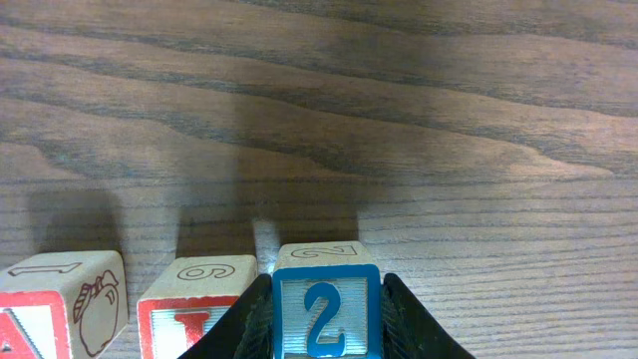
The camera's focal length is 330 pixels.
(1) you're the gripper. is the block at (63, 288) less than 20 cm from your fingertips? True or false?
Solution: true
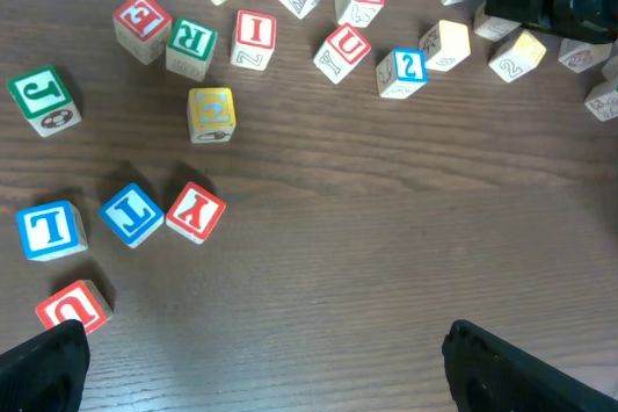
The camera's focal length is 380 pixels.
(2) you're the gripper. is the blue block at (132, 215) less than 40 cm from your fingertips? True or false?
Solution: true
